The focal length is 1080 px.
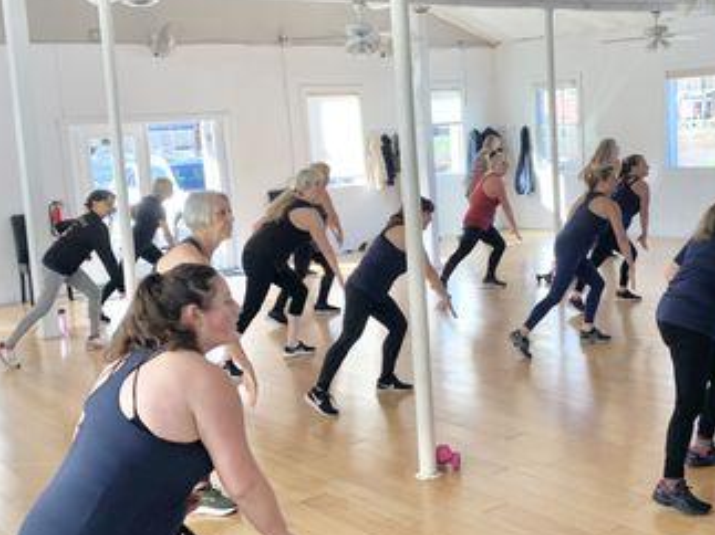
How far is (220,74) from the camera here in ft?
44.7

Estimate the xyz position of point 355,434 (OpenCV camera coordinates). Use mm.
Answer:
(-10, 912, 5907)

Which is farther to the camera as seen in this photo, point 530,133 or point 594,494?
point 530,133

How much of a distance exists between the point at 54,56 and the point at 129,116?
3.43ft

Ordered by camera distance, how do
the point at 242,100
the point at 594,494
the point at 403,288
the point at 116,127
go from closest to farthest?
the point at 594,494 → the point at 116,127 → the point at 403,288 → the point at 242,100

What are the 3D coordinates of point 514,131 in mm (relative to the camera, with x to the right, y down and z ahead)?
(2387, -2068, 16359)

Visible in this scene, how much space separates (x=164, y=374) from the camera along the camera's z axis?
222cm

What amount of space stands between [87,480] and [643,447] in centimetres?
350

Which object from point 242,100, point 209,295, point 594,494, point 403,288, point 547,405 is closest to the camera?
point 209,295

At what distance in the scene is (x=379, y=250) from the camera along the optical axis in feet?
20.6

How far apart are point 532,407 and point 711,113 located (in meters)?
8.68

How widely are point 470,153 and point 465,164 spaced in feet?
0.70

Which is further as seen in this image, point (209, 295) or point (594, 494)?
point (594, 494)

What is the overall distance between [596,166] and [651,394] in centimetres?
179

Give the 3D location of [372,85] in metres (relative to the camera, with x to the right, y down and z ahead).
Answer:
(0.23, -2.49, 14.94)

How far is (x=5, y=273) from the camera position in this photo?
12.4 meters

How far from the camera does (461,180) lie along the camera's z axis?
16.3 metres

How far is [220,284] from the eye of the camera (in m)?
2.49

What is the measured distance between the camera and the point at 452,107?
16.2 m

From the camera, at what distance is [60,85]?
12.5 meters

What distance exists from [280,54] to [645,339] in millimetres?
7762

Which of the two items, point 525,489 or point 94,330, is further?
point 94,330

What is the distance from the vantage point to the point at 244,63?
13.8 metres
